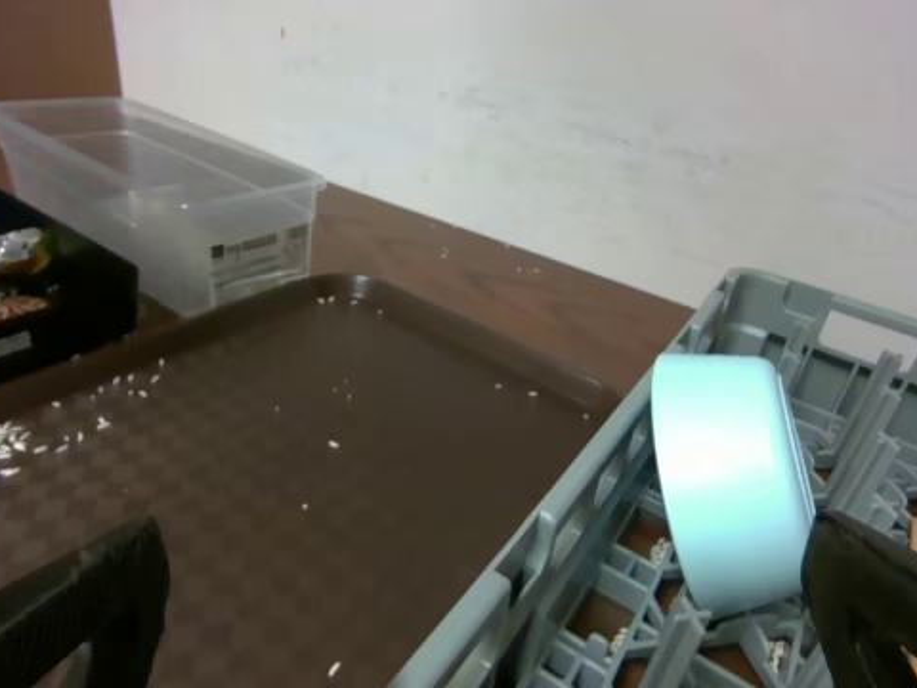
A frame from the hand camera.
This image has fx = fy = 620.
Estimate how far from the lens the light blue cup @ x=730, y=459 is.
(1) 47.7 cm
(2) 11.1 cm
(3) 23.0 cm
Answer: (3) 23.0 cm
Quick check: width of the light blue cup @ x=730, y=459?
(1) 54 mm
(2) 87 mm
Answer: (1) 54 mm
